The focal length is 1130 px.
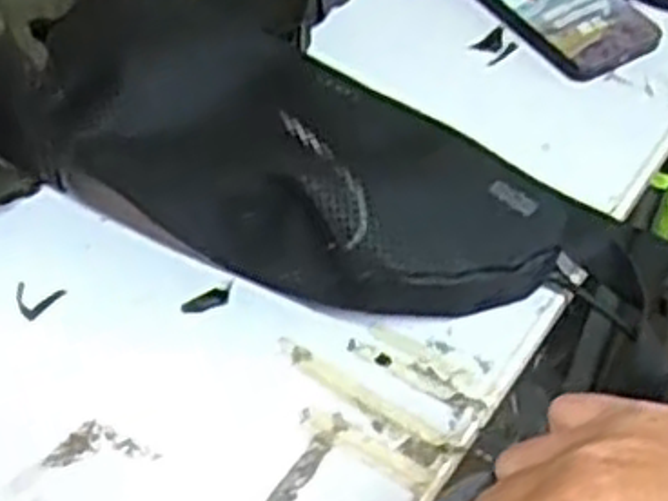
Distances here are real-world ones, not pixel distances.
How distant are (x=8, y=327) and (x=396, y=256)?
7.58 inches

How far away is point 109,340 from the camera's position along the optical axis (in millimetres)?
552

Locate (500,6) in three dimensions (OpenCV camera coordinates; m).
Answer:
(0.108, -0.158, 0.730)

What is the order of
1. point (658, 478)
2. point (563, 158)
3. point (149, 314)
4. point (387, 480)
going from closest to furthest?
1. point (658, 478)
2. point (387, 480)
3. point (149, 314)
4. point (563, 158)

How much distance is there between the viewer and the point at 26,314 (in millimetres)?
559

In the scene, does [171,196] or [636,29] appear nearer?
[171,196]

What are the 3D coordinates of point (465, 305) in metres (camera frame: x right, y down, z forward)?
(0.063, 0.027, 0.540)

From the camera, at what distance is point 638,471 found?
32.8 cm

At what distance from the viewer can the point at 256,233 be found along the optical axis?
0.55 m

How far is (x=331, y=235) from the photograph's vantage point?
514 mm

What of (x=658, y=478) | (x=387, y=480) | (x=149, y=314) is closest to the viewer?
(x=658, y=478)

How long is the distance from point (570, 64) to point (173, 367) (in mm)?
322

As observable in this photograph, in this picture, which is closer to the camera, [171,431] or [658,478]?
[658,478]

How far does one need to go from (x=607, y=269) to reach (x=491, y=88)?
0.17 metres

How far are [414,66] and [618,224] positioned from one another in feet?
0.57

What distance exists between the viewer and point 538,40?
711 mm

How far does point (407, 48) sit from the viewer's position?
71.6 centimetres

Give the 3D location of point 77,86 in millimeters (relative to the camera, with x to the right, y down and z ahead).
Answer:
(-126, -81, 564)

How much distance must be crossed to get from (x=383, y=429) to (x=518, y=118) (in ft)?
0.80

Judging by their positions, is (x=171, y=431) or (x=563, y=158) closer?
(x=171, y=431)

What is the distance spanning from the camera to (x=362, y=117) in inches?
23.53

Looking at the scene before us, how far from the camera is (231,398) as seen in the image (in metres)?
0.53
